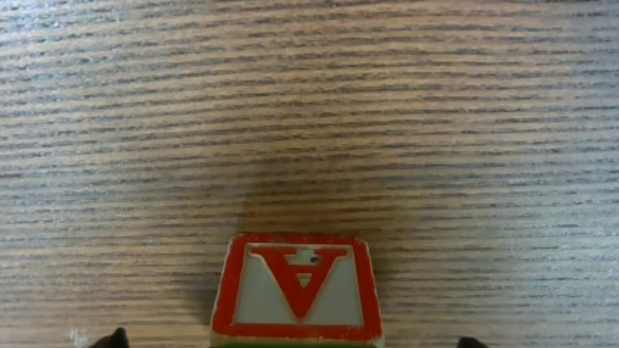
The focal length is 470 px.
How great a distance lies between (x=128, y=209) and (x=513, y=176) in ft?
0.273

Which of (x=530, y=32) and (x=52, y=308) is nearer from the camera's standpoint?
(x=530, y=32)

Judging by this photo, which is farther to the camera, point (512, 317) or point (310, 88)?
point (512, 317)

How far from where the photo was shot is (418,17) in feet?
0.275

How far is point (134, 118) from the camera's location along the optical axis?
0.092m

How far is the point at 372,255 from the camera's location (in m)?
0.107

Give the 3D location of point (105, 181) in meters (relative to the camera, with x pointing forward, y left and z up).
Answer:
(0.099, 0.044, -0.002)

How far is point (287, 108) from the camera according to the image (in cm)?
9.2

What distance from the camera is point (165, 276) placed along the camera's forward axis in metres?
0.111

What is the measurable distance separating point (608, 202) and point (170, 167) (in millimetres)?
94

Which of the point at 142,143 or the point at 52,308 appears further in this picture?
the point at 52,308

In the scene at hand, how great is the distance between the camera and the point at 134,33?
0.085 metres

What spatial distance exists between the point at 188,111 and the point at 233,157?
0.013 m

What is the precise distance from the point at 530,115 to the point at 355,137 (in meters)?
0.034

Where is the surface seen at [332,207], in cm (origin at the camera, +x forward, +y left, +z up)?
(10.2, -0.5, -0.7)

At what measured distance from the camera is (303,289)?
87 millimetres

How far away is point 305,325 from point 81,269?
0.063 metres

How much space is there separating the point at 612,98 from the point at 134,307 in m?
0.115

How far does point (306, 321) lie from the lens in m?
0.080

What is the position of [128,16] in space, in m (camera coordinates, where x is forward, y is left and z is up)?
(0.084, 0.033, 0.028)

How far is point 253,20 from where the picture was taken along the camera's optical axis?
8.4 centimetres
